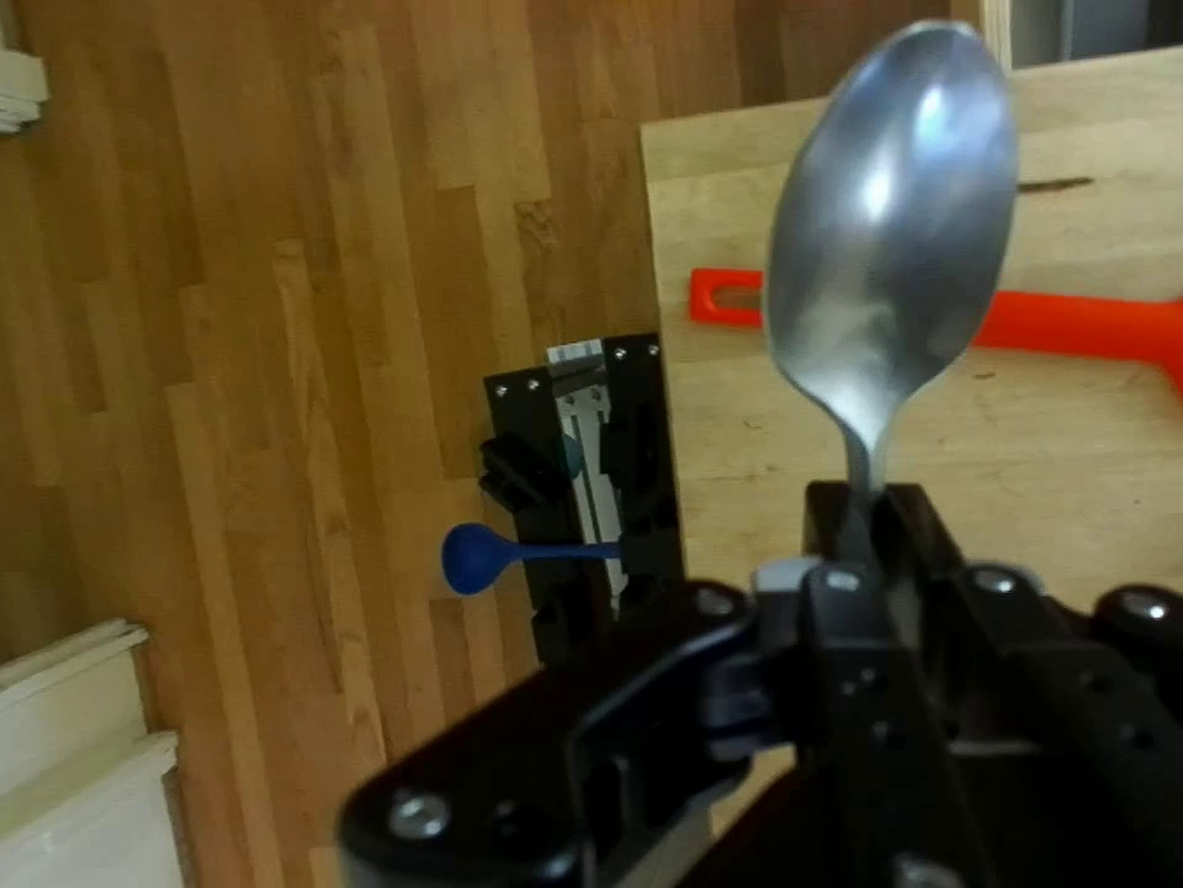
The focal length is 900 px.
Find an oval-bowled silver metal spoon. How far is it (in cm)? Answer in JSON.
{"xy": [901, 189], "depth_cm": 14.4}
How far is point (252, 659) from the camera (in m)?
1.496
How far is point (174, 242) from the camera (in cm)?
139.7
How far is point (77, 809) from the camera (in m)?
1.352
